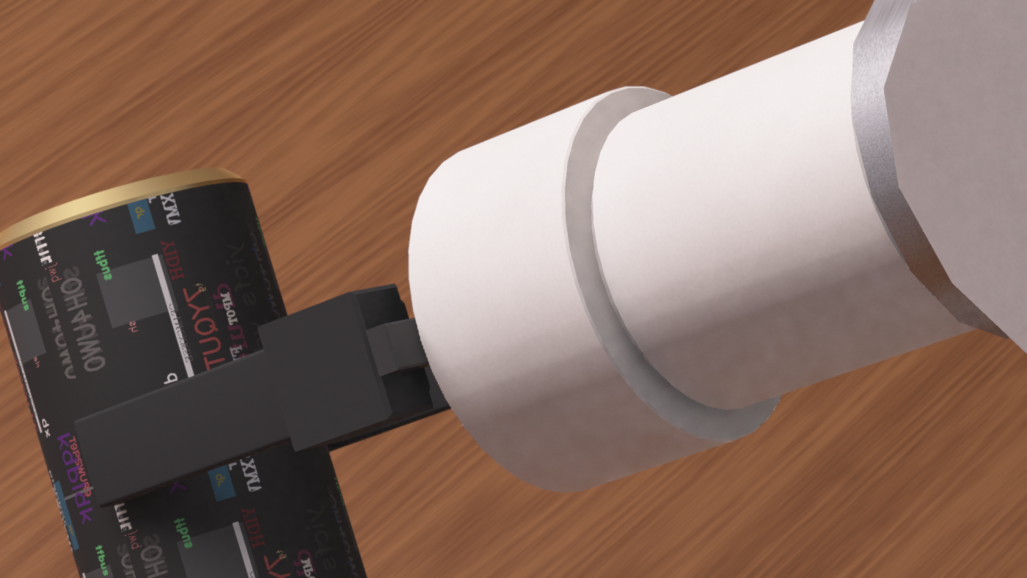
Query: Depth of the spot at pixel x=351, y=129 from the viewer? Use a full sentence.
Result: The z-distance from the camera to the spot at pixel x=351, y=129 is 166.0 cm.
Query: what is distance between the spot at pixel x=443, y=312 and the spot at pixel x=128, y=444
Use a full sentence.
Result: A string stretched from the spot at pixel x=443, y=312 to the spot at pixel x=128, y=444 would measure 10.0 cm.
Query: Could you estimate how far the spot at pixel x=443, y=312 is from the camera? Use a full sentence.
Result: In this image, the depth of the spot at pixel x=443, y=312 is roughly 89.7 cm.
Query: How far is it from the spot at pixel x=351, y=129 over to the spot at pixel x=898, y=429? Use a full sentence.
Result: The spot at pixel x=351, y=129 and the spot at pixel x=898, y=429 sit about 28.1 cm from each other.
